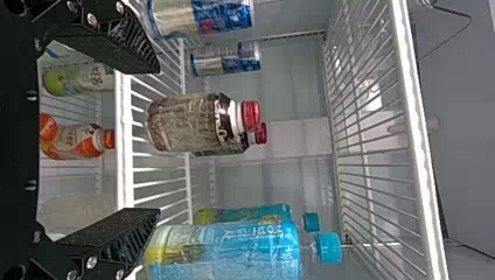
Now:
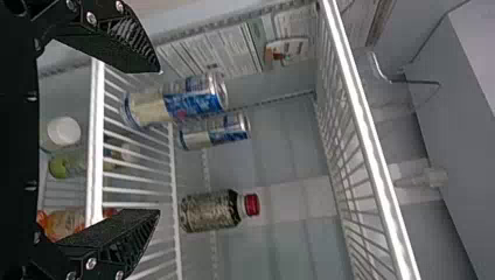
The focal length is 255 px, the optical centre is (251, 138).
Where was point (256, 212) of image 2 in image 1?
[264, 141]
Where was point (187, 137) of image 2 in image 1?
[197, 62]
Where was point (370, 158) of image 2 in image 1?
[405, 75]
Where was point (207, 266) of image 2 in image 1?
[206, 192]
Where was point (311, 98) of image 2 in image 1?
[320, 39]
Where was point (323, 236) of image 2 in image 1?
[316, 172]
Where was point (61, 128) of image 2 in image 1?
hidden
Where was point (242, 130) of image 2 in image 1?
[255, 58]
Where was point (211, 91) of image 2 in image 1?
[245, 1]
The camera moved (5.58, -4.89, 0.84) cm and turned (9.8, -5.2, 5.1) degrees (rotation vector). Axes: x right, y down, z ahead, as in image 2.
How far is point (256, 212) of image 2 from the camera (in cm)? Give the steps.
In image 1: (264, 141)
Lens distortion: small
With the camera's turn undone = (264, 141) rotated by (-9.8, 5.2, -5.1) degrees = (290, 183)
Disparity in x = 290 − 256 = 34 px
Pixels from centre = 290 − 251 = 39 px
Depth = (focal length × move right − pixels from centre × move ahead) / disparity = (255 × 5.58 − 39 × 0.84) / 34 = (1422.9 − 32.76) / 34 = 1390.14 / 34 = 40.9 cm
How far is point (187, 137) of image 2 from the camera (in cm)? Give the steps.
In image 1: (197, 62)
Lens distortion: small
With the camera's turn undone = (197, 62) rotated by (-9.8, 5.2, -5.1) degrees = (218, 112)
Disparity in x = 218 − 187 = 31 px
Pixels from centre = 218 − 251 = -33 px
Depth = (focal length × move right − pixels from centre × move ahead) / disparity = (255 × 5.58 − (-33) × 0.84) / 31 = (1422.9 − (-27.72)) / 31 = 1450.62 / 31 = 46.8 cm
